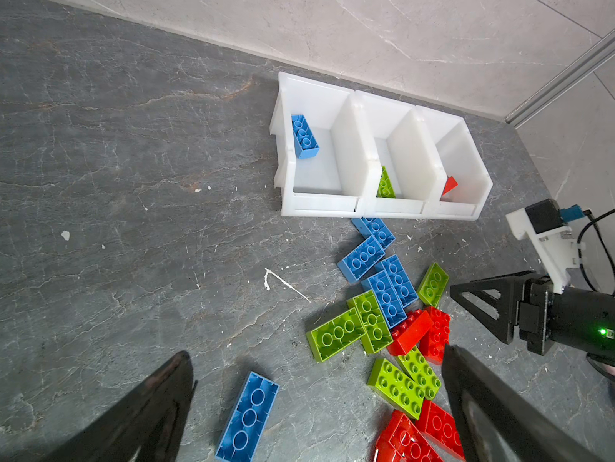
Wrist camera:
The z-distance from the camera to the point at <487, 320> is 294 millimetres.
The distance separating the point at <308, 130> and the point at <143, 393> is roughly 373 millimetres.
When the point at <143, 393> and the point at <604, 84> are compared by camera distance, the farther is the point at <604, 84>.
Of the two, the point at <308, 130> and the point at <614, 90>, the farther is the point at <614, 90>.
Taking depth into account, the point at <487, 320> and the point at <614, 90> are 703 millimetres apart.
Measured from the camera, the point at <530, 50> is 553 millimetres away.
